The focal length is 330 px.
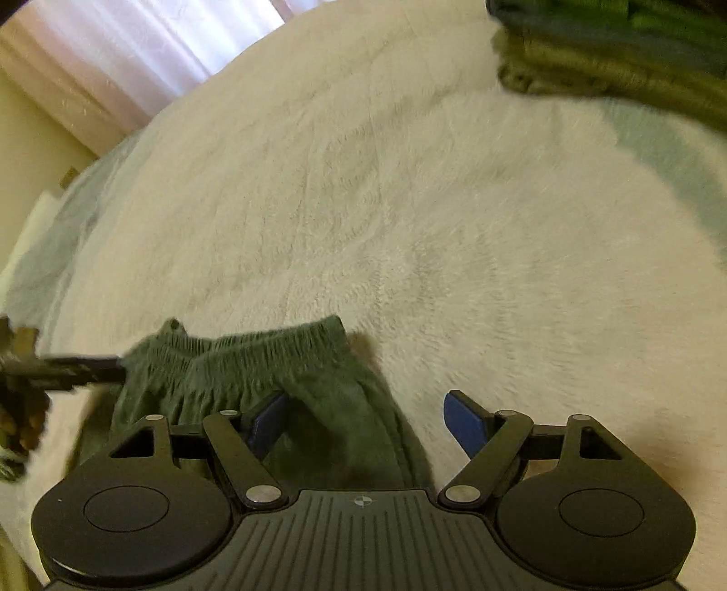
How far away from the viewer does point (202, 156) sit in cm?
50.4

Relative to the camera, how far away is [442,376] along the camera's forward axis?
0.175 m

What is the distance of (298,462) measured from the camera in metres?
0.154

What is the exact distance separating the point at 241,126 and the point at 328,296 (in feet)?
1.402

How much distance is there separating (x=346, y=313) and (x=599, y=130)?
10.08 inches

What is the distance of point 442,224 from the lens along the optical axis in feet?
0.717

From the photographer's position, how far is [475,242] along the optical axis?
20.2 cm

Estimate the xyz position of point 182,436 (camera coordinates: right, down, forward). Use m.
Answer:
(-0.048, 0.034, 0.080)

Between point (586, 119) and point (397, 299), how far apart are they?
22.9cm

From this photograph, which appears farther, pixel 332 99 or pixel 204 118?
pixel 204 118

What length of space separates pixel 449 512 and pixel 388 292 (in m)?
0.169

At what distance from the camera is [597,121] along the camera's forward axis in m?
0.192

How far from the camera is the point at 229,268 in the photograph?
1.006 feet

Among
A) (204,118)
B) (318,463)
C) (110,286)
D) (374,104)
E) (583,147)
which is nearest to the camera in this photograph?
(318,463)

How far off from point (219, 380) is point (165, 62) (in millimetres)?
1590

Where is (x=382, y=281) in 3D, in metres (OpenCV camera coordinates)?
(0.017, -0.021, 0.219)

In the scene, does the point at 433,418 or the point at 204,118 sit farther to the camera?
the point at 204,118

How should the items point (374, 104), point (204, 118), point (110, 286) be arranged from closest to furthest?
1. point (374, 104)
2. point (110, 286)
3. point (204, 118)

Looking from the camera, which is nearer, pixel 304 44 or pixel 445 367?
pixel 445 367

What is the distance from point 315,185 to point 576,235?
0.752 ft

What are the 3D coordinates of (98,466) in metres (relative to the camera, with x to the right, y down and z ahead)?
(-0.058, 0.034, 0.053)

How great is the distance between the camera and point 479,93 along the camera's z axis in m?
0.259

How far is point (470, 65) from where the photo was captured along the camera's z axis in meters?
0.278
